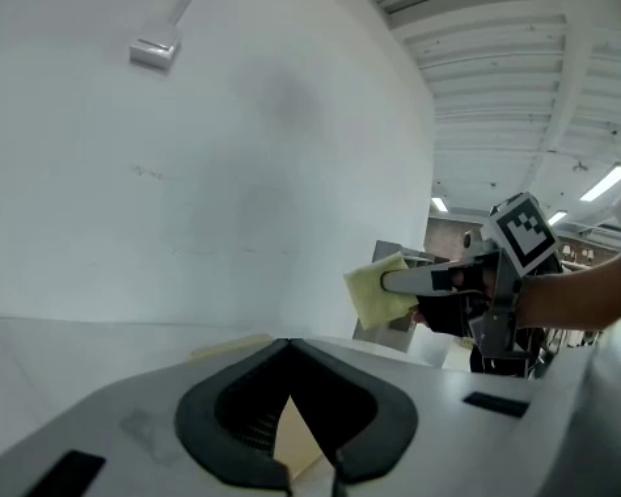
Does the gap between the lens and the yellow cloth at [368, 295] exceed 120 millimetres? Answer yes or no.
Answer:
Yes.
Camera-to-point [392, 223] range? Report lengths in mm.
Answer:
1090
Okay, point [329, 363] versus point [201, 129]: which one's closer to the camera?
Answer:
point [329, 363]
How far is the yellow cloth at [368, 295] located from point [396, 190]? Report lengths in mm.
Answer:
1007
What distance is point [194, 173] from the camera at? Report lengths in mm.
Answer:
355
If you stretched a string from point [359, 199] straight to point [351, 279], how long would it be? Report lengths in mm.
Answer:
631
